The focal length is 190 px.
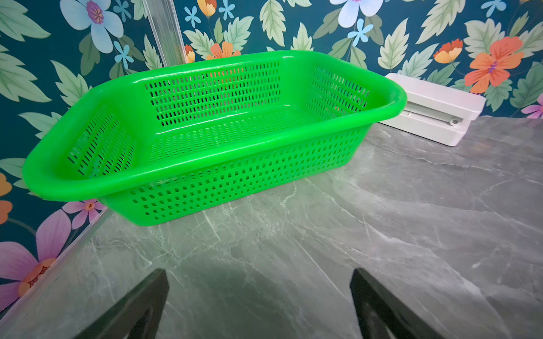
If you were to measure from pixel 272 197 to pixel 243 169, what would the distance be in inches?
2.55

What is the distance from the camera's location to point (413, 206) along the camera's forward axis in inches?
8.79

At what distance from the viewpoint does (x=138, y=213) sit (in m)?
0.19

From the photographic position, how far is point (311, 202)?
9.26 inches

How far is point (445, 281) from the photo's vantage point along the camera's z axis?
0.547ft

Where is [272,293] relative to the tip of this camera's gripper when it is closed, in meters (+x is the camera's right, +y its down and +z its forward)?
(0.009, 0.052, 0.072)

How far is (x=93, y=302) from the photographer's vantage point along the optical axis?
169mm

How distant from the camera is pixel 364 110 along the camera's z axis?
25.6cm

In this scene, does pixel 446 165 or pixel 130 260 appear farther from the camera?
pixel 446 165

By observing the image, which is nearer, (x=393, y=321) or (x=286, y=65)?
(x=393, y=321)

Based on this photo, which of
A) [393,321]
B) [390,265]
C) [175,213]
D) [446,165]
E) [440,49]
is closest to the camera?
[393,321]

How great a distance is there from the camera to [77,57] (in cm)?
25.9

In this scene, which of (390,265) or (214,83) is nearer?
(390,265)

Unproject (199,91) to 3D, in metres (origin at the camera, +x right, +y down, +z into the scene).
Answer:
(-0.117, -0.137, 0.352)

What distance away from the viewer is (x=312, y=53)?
352mm

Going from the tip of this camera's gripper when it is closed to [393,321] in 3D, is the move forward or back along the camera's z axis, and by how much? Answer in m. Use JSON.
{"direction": "back", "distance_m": 0.030}

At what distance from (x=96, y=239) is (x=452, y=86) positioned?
0.63 meters

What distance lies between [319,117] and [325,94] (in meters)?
0.04

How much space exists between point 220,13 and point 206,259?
1.355 feet

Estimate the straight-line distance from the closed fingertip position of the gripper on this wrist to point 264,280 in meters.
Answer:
0.09

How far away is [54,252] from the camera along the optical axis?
239 millimetres

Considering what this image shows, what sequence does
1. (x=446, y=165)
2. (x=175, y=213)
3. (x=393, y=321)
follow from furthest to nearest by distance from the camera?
(x=446, y=165) → (x=175, y=213) → (x=393, y=321)

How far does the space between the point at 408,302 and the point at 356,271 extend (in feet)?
0.38

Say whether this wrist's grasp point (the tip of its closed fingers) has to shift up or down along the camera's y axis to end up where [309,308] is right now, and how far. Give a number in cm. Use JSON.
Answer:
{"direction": "down", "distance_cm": 5.7}

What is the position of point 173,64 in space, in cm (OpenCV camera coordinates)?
(-19.7, -22.1, 42.1)

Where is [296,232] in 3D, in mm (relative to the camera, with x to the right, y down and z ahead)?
(37, 64, 208)

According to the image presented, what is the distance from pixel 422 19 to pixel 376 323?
451 millimetres
